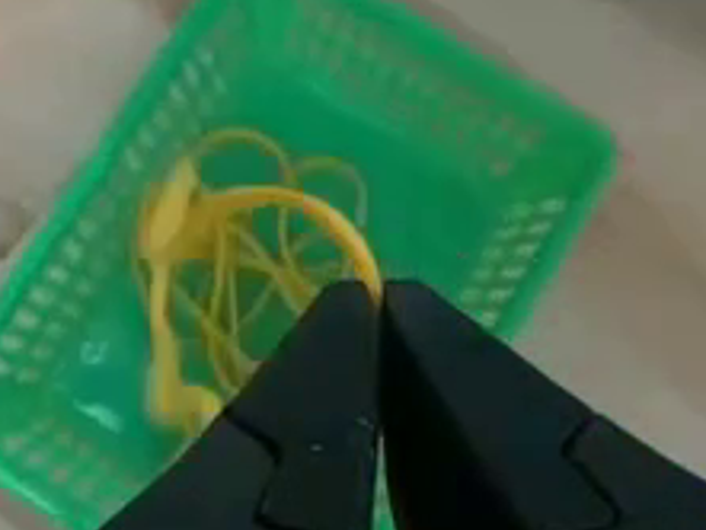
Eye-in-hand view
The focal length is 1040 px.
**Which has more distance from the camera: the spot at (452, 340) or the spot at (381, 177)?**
the spot at (381, 177)

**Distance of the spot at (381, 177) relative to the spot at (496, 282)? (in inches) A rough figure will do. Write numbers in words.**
two inches

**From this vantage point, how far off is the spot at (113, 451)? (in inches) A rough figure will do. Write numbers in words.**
twelve inches

